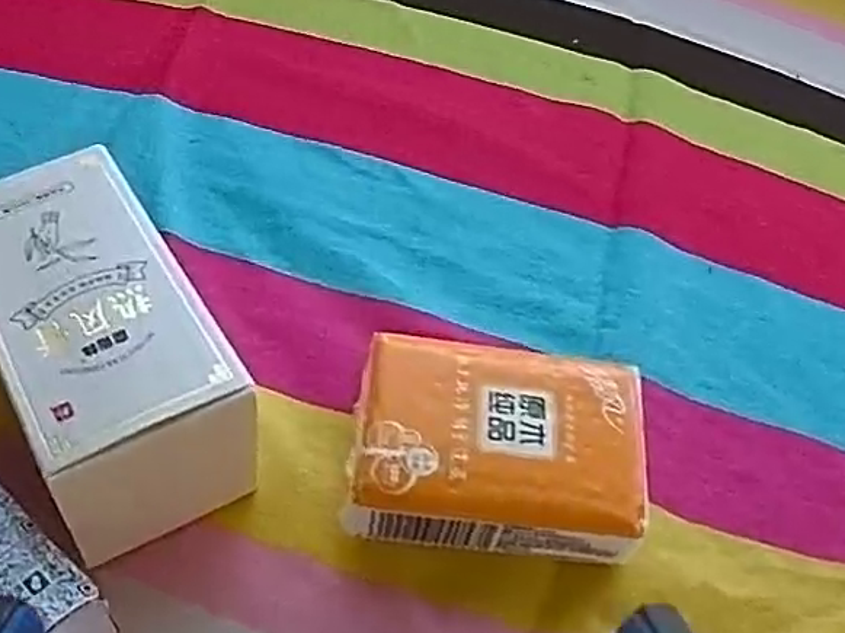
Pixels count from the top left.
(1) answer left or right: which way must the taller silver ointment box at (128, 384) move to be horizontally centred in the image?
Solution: right
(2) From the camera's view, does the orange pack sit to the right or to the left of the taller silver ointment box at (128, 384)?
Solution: right
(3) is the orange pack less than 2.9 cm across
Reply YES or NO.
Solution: NO.
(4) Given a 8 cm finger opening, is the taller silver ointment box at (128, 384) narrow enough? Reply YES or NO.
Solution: YES.
